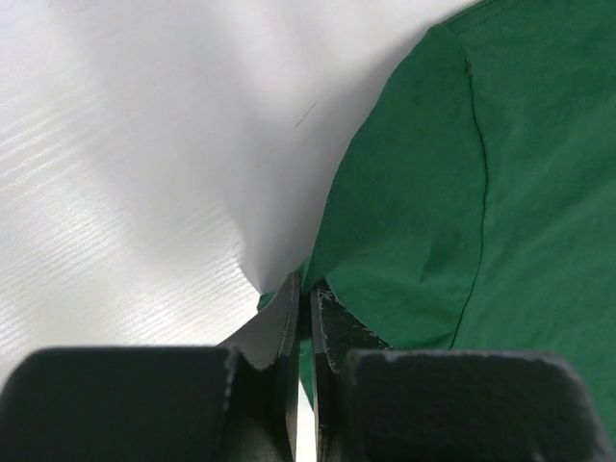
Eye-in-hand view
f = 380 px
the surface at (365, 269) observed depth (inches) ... 8
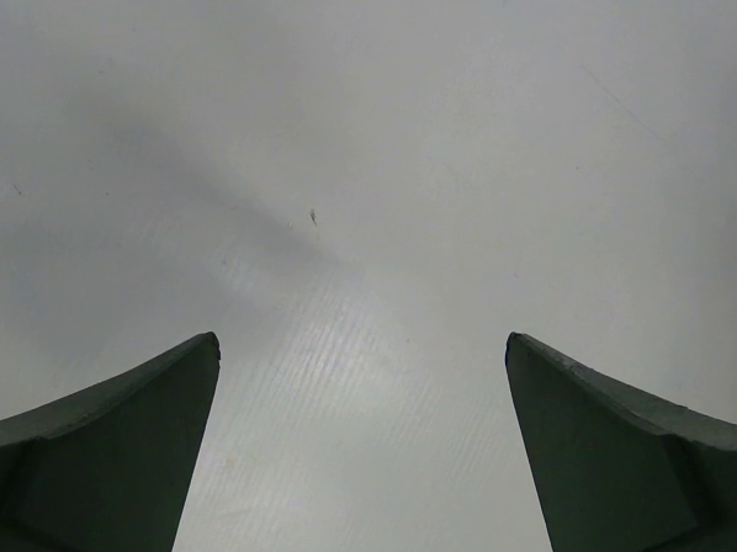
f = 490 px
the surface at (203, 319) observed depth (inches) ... 9
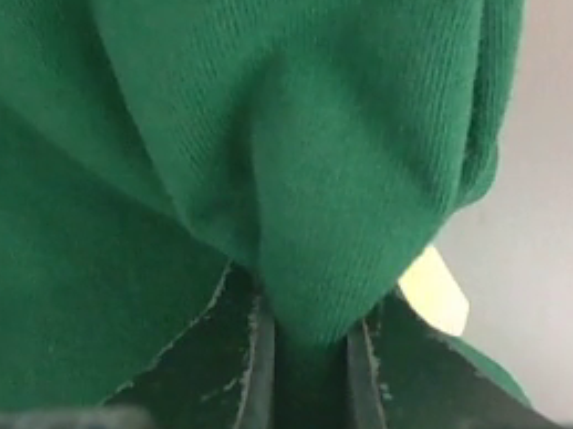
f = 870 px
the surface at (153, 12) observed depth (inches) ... 5
